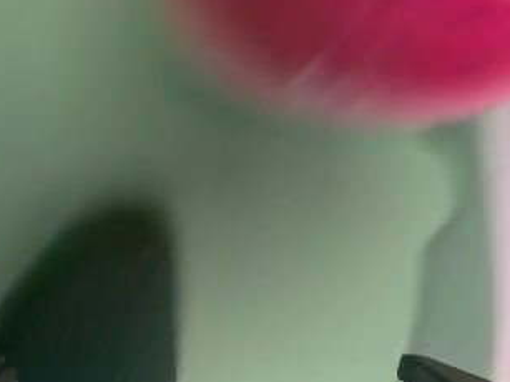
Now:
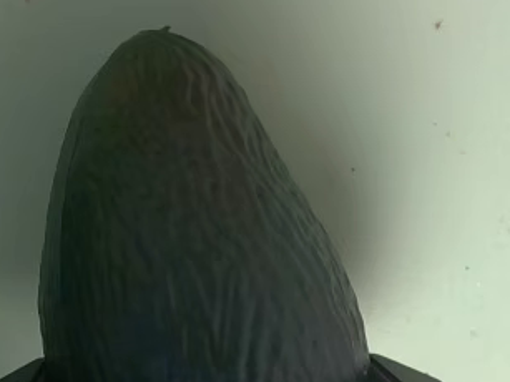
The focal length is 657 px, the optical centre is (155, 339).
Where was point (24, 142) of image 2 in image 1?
[29, 199]
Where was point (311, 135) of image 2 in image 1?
[213, 265]
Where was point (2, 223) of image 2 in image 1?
out of view
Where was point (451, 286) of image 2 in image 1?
out of view
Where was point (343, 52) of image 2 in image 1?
[248, 222]
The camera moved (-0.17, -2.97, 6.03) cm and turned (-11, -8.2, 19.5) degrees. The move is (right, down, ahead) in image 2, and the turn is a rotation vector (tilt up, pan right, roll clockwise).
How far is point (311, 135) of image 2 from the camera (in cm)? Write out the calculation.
In image 1: (213, 265)
Lens distortion: small
Corrected for the turn = (213, 265) rotated by (11, 8.2, -19.5) degrees = (260, 99)
Shift in x = 260 − 311 = -51 px
Pixels from centre = 260 − 155 = 105 px
Depth = (focal length × move right − pixels from centre × move ahead) / shift = (657 × (-0.17) − 105 × 6.03) / (-51) = (-111.69 − 633.15) / (-51) = -744.84 / (-51) = 14.6 cm
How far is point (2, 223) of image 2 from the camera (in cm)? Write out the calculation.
In image 1: out of view, so can't triangulate
Depth by eye ≈ 15.5 cm
